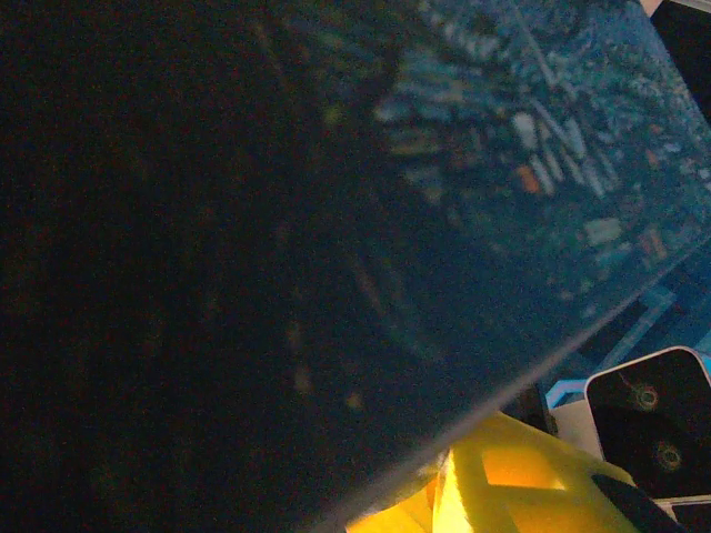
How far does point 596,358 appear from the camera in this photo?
623 mm

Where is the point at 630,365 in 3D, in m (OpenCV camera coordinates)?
(0.094, 0.034, 0.146)

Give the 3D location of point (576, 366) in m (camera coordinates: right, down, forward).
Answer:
(0.326, 0.150, 0.635)

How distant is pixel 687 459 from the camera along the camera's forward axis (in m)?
0.131

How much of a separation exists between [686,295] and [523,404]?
555 mm

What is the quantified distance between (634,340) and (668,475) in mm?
551

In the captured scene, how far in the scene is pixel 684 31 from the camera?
0.585m

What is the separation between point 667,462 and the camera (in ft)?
0.446

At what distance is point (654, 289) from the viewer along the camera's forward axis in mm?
591

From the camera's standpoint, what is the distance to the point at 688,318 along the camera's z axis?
57.3 centimetres

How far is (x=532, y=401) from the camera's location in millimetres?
171

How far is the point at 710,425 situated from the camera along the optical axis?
12.7cm

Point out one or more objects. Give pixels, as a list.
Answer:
- dark panel (278,222)
